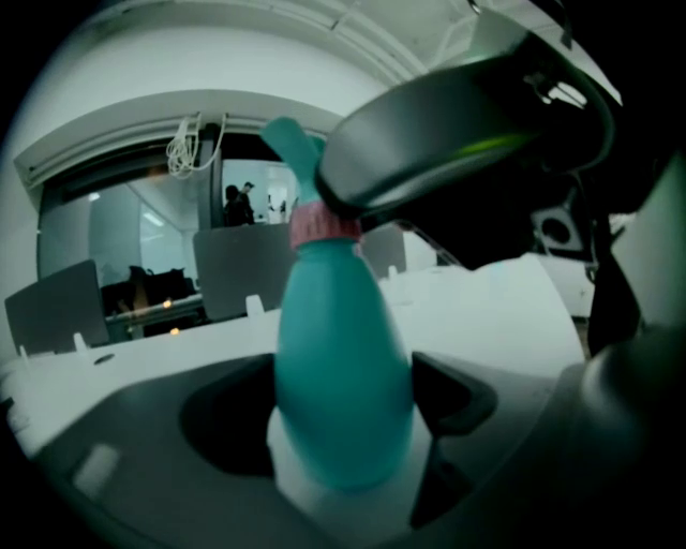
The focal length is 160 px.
Query: Need depth of the teal spray bottle near (344, 375) from the camera. (in centimetres) Leave out the unit.
Result: 5.6
Query: Tell me how far into the scene the point at (237, 269) sits, measured from the camera. (in centimetres) Leave out the unit.
Result: 37.9
Query: What's the camera's distance to the point at (431, 298) (centimetres)? Leave out the unit.
Result: 36.3
Query: What's the camera depth reading for the point at (326, 300) (centimetres)? Leave out the unit.
Result: 6.2
Query: Can you tell if the point at (385, 372) is more than 10 centimeters away from the camera?
Result: nope
Query: How far back from the lens is the point at (359, 312) (centimetres)? Leave out the unit.
Result: 6.2
